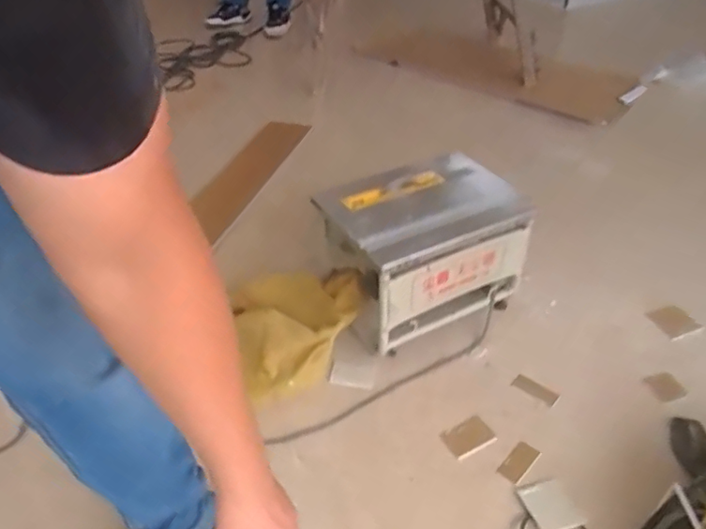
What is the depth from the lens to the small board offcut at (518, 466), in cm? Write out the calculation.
Edges: (531, 446), (505, 478)
Physical span across the line of sight ≈ 7.6 cm
Apparent span = sqrt((531 - 505)^2 + (478 - 446)^2) = 41 px
Focal length ≈ 560 px
Depth = focal length * physical span / apparent span = 560 * 7.6 / 41 = 103.8 cm
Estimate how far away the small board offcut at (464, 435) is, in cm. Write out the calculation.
Edges: (447, 449), (488, 426)
Physical span across the line of sight ≈ 9.1 cm
Apparent span = sqrt((488 - 447)^2 + (449 - 426)^2) = 47 px
Depth = focal length * physical span / apparent span = 560 * 9.1 / 47 = 108.4 cm
